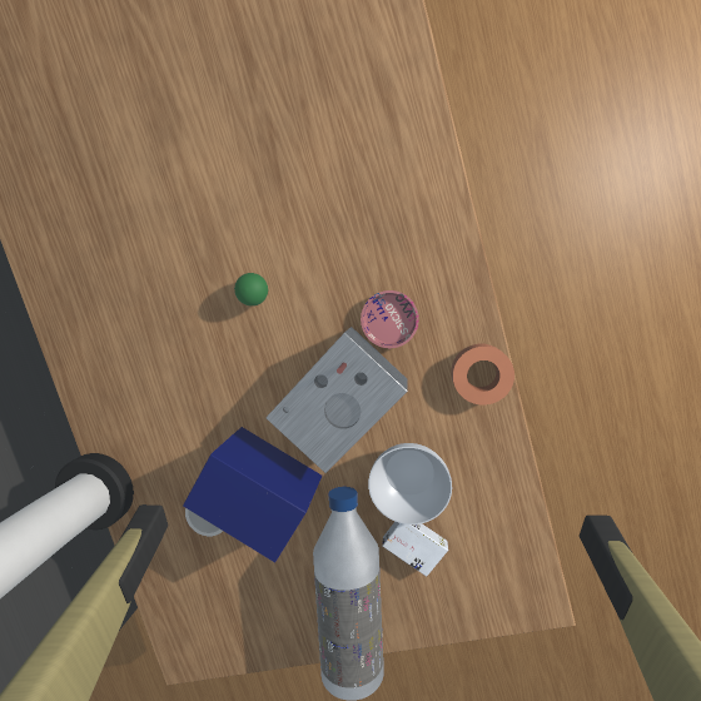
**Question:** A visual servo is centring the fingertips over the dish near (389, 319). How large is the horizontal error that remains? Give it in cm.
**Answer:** 2 cm

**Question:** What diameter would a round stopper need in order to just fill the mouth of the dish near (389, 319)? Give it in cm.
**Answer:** 5 cm

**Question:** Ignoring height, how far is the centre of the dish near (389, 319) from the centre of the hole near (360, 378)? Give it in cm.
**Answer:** 6 cm

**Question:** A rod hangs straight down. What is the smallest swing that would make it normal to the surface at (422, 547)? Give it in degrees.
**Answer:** 0°

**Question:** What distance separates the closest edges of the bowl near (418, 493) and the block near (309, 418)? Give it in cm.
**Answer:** 3 cm

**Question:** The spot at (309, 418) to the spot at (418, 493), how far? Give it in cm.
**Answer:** 15 cm

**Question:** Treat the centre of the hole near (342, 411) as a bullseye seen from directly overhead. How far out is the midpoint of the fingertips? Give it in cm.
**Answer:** 8 cm

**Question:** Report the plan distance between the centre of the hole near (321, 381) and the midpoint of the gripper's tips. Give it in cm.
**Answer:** 8 cm

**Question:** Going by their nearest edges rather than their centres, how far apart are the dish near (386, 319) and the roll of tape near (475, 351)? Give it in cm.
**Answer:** 5 cm

